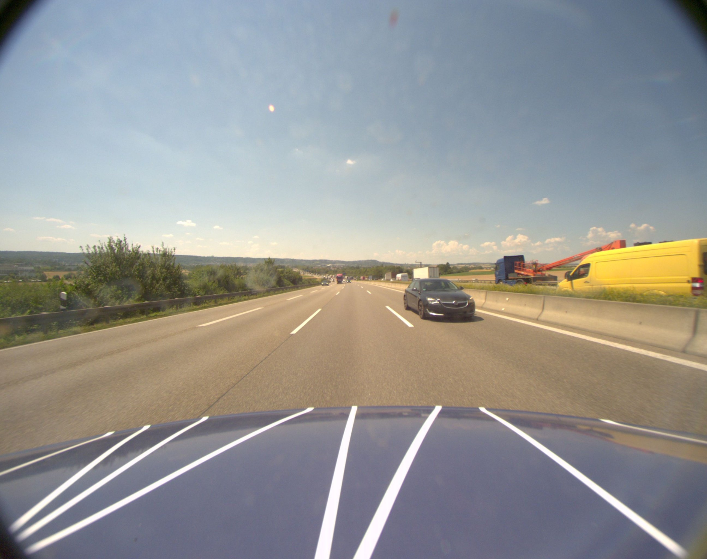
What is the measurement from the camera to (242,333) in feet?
26.9

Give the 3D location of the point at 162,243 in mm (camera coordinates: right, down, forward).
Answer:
(-15192, -3031, 19654)

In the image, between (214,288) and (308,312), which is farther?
(214,288)

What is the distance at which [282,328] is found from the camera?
8.88 meters

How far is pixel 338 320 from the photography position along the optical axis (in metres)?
10.2

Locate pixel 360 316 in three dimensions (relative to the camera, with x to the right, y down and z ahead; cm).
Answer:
(26, 152, 1109)

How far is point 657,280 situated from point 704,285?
1.19 m

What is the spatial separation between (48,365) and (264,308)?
10.1 metres

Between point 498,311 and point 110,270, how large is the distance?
67.7 feet

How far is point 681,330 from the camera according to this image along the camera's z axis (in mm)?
4603

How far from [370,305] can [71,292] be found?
1513 centimetres

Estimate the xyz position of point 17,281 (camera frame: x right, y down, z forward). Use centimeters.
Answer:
(-1481, -3, 1091)

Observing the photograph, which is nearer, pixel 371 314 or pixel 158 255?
pixel 371 314

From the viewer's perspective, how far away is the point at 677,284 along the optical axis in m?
8.10

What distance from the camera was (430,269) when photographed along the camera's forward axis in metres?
57.9

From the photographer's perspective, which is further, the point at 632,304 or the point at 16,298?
the point at 16,298

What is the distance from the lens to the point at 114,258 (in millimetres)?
15426

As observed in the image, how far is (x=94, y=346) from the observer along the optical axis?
707 cm

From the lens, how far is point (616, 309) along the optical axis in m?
5.77

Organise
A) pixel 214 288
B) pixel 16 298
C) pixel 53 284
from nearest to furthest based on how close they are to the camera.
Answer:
pixel 16 298 < pixel 53 284 < pixel 214 288

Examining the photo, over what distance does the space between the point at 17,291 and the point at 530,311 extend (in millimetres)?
20324

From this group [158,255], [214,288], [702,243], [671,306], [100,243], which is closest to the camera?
[671,306]

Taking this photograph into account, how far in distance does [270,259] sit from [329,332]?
1640 inches
